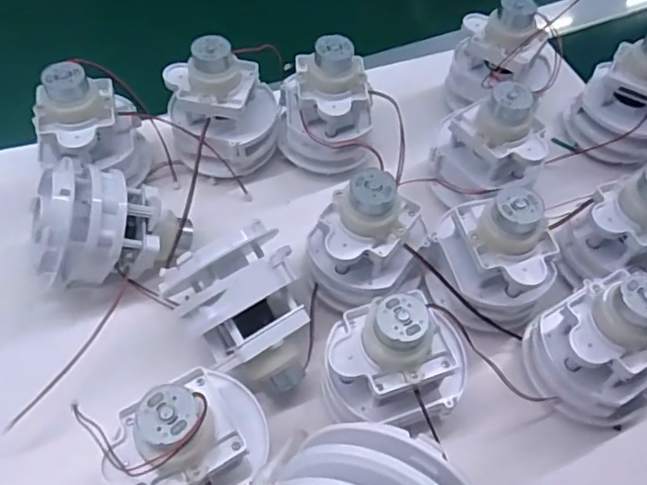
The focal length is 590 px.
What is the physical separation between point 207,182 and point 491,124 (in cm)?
18.8

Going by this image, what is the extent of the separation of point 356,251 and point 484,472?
0.467 ft

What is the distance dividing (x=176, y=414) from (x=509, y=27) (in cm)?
32.0

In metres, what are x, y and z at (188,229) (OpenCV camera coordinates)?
(-0.081, -0.008, 0.353)

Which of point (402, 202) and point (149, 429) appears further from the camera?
point (402, 202)

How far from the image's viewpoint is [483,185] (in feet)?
1.198

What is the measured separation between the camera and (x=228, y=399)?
28.2cm

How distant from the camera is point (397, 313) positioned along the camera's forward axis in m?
0.258

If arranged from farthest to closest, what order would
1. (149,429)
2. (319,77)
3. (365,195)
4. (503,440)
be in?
(319,77) → (503,440) → (365,195) → (149,429)

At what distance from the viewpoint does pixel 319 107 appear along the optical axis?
1.191ft

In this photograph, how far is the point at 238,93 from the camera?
0.367 meters

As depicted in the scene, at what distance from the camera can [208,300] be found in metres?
0.286

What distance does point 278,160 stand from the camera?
1.353ft

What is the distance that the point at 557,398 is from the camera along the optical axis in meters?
0.309

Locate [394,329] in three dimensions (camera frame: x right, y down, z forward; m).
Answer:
(0.030, 0.037, 0.253)

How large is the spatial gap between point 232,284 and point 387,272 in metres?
0.086

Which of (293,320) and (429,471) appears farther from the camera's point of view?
(293,320)

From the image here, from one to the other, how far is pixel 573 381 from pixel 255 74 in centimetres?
26.0

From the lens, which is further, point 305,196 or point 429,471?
point 305,196

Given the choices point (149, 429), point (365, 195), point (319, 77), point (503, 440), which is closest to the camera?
point (149, 429)

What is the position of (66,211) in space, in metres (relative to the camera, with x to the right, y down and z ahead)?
(-0.131, -0.016, 0.300)

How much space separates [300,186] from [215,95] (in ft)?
0.273

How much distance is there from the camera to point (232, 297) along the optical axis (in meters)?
0.290
